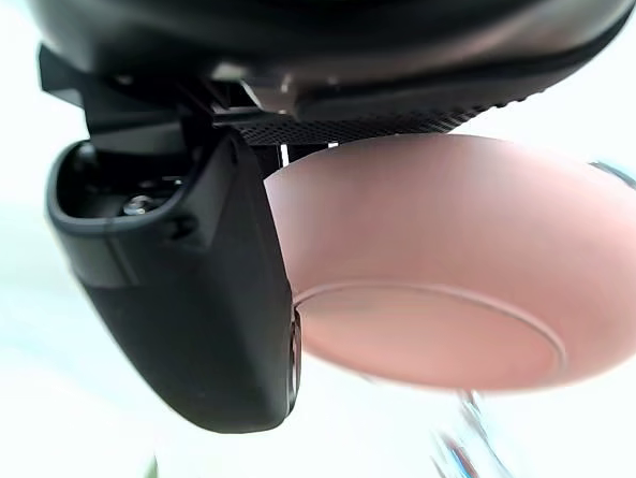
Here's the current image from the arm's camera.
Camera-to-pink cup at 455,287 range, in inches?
3.2 inches.
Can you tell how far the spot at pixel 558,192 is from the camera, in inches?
3.2 inches.
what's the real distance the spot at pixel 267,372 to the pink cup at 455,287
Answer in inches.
2.0 inches.
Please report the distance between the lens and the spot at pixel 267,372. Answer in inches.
2.7 inches.
